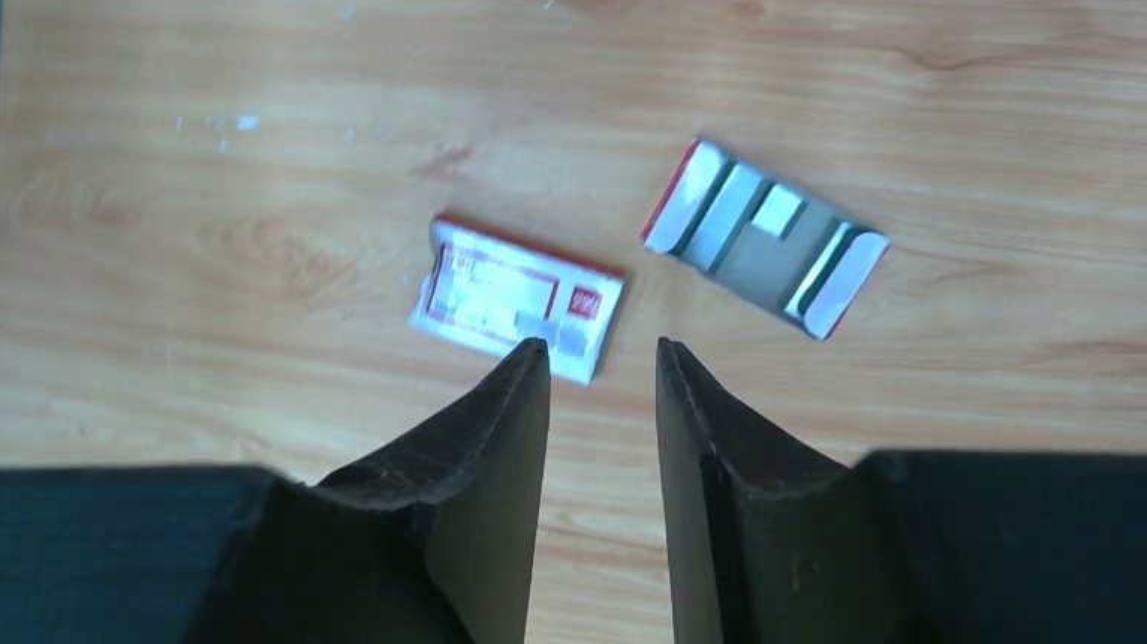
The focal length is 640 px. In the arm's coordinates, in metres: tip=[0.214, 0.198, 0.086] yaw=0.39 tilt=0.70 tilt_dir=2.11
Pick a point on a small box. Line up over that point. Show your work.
Small box: at (520, 298)
Spot straight below the gripper: (629, 290)
Error right in the picture ~ -0.036 m
Error up in the picture ~ 0.000 m
Picture right, in the arm's axes = (cos(yaw), sin(yaw)) = (cos(0.39), sin(0.39)) = (0.925, 0.380)
Picture up, in the arm's axes = (-sin(yaw), cos(yaw)) = (-0.380, 0.925)
Move = error right * picture right + error up * picture up = -0.036 * (0.925, 0.380) + 0.000 * (-0.380, 0.925) = (-0.033, -0.014) m
New position = tip + move = (0.214, 0.198) + (-0.033, -0.014) = (0.181, 0.184) m
Length of the move = sqrt((-0.033)**2 + (-0.014)**2) = 0.036 m
Lined up before moving (within 0.02 m)? 0.036 >= 0.02, so no
